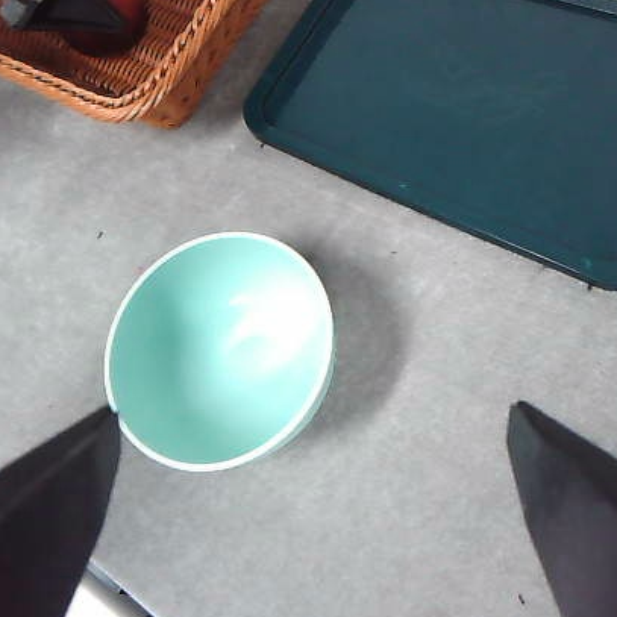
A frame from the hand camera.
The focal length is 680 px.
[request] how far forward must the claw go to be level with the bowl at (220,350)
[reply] 24.2 centimeters
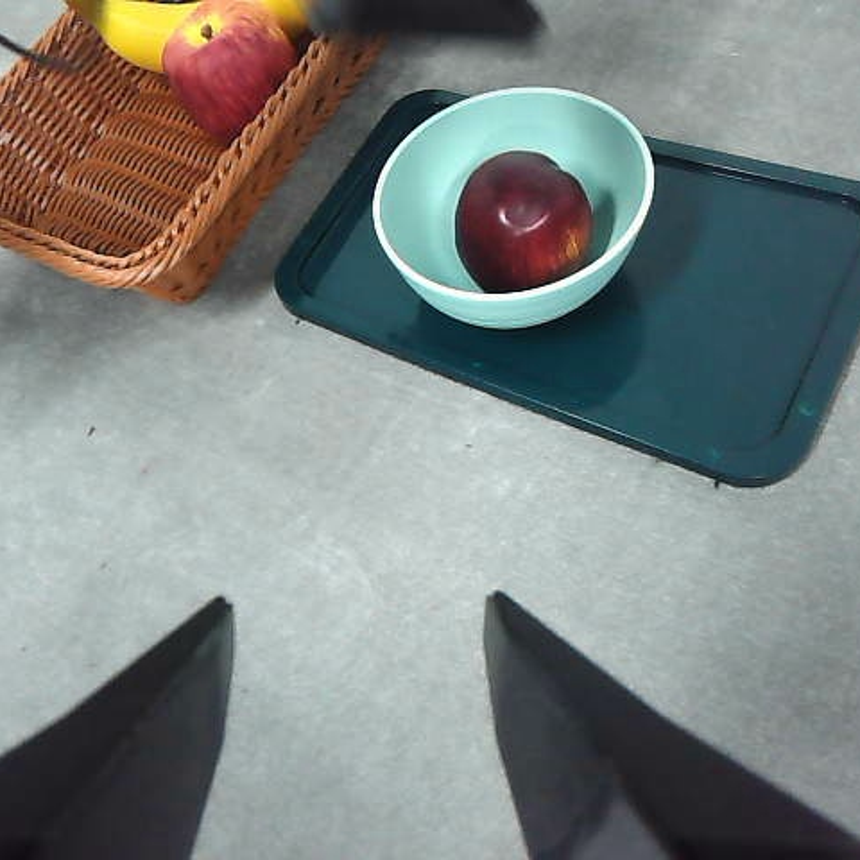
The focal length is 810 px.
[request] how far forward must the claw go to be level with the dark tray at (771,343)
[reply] 23.7 centimeters
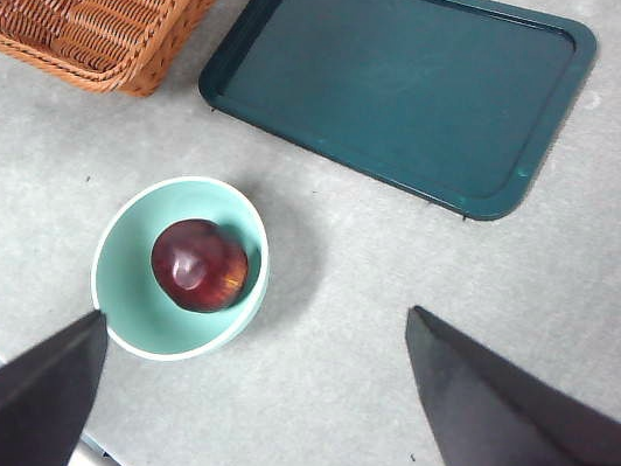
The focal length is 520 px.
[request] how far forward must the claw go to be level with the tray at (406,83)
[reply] 29.7 centimeters
